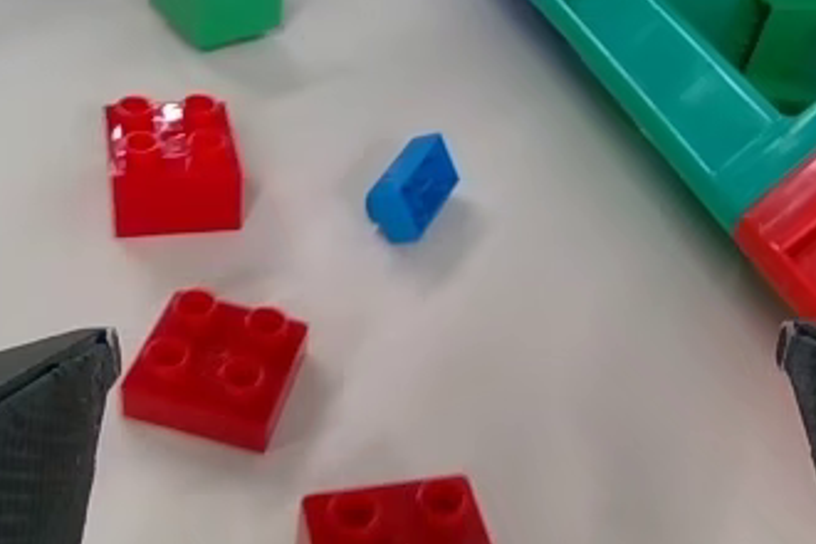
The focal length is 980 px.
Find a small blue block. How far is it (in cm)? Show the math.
Position in the image: (419, 179)
Endpoints: (381, 231), (446, 150)
Apparent size = √((446 − 381)² + (231 − 150)²) = 104 px
Actual size ≈ 2.8 cm
Distance = focal length × actual size ÷ apparent size = 980 × 2.8 ÷ 104 = 26.4 cm
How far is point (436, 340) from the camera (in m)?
0.229
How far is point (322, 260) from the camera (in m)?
0.244
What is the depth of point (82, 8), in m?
0.310
